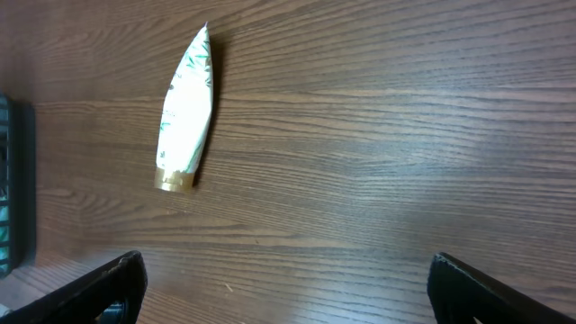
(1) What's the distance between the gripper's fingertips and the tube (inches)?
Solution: 12.1 inches
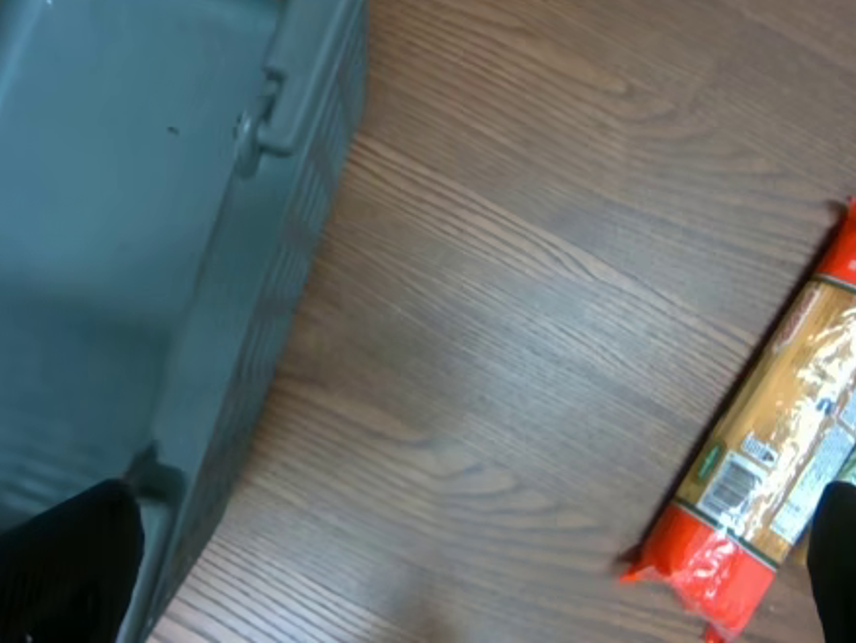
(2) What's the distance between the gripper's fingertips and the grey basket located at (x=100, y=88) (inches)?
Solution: 17.1 inches
